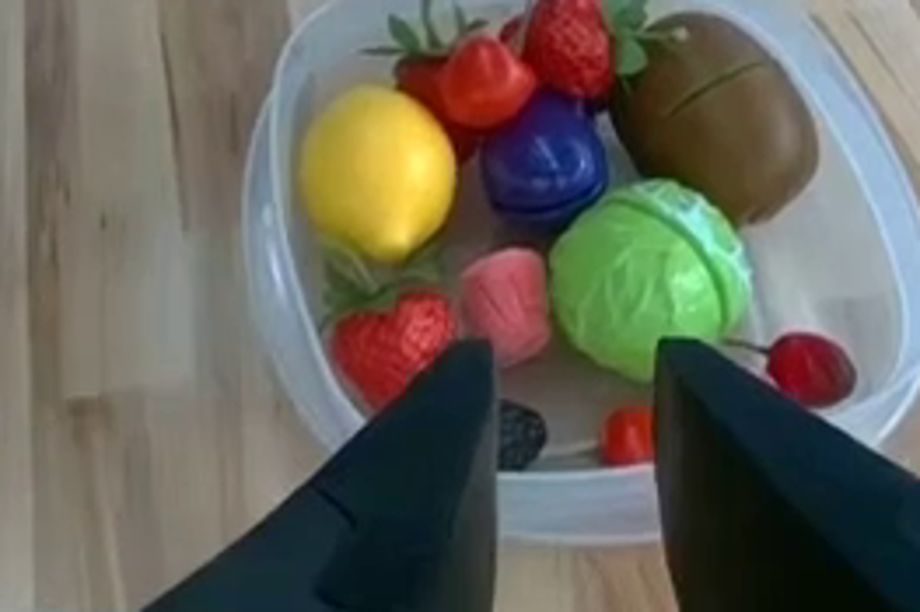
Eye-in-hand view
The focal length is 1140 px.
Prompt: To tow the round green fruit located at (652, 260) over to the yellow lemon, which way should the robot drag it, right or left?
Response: Left.

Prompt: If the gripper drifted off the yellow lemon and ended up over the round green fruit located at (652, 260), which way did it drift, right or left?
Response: Right.

